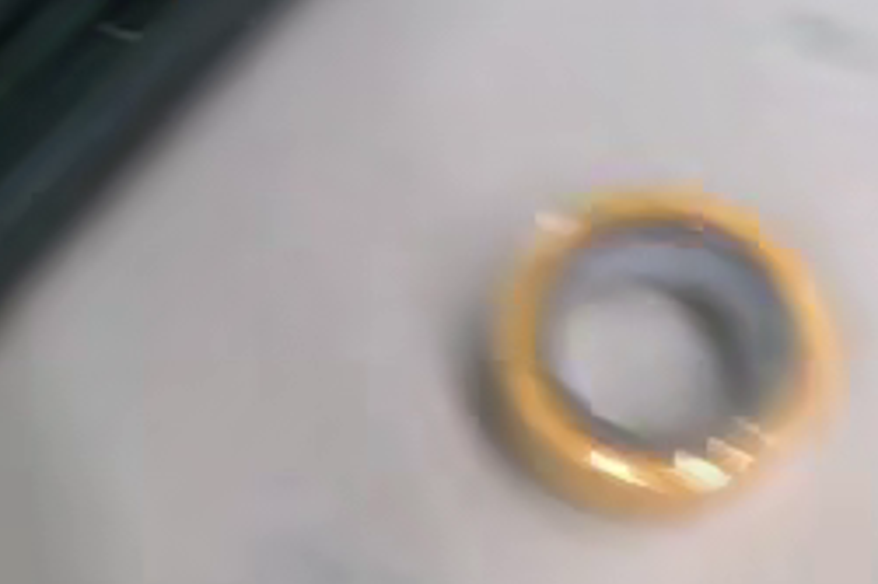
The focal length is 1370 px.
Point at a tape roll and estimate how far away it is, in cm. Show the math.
Location: (683, 243)
Opposite edges: (494, 354), (834, 354)
Apparent span = 834 - 494 = 340 px
Real span ≈ 4.4 cm
Distance = focal length × real span / apparent span = 1370 × 4.4 / 340 = 17.7 cm
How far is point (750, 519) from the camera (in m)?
0.184
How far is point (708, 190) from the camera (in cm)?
20.2
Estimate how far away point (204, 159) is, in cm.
21.2
